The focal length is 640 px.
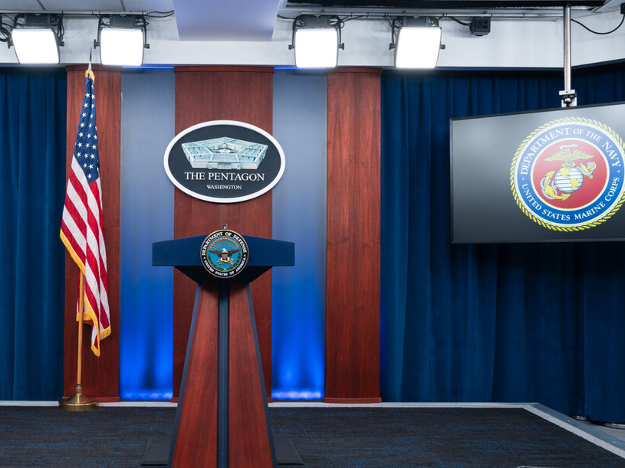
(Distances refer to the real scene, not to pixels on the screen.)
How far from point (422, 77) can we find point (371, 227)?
54.7 inches

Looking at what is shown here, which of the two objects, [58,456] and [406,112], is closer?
[58,456]

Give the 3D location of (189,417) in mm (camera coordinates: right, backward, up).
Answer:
(-554, -2801, -829)

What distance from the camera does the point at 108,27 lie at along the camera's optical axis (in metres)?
4.75

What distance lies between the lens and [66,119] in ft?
16.8

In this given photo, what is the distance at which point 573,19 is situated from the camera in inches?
210

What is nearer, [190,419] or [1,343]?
[190,419]

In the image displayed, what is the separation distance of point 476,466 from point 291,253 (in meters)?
1.56

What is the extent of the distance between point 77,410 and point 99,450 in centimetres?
108

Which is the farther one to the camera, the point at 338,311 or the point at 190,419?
the point at 338,311

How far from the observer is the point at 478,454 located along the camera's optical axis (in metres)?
3.66

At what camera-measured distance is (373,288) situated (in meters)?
5.31

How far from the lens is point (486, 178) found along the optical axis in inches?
201

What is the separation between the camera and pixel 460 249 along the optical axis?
5516 mm

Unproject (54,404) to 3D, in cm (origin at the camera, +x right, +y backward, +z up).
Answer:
(-194, -456, -128)

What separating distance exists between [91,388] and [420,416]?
253 centimetres

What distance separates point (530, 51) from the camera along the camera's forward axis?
5.46m

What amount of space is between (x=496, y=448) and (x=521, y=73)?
10.7 feet

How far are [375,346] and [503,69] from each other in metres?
2.51

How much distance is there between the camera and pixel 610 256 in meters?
5.43

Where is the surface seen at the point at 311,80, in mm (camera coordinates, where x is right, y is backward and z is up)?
(-21, -5411, 1286)
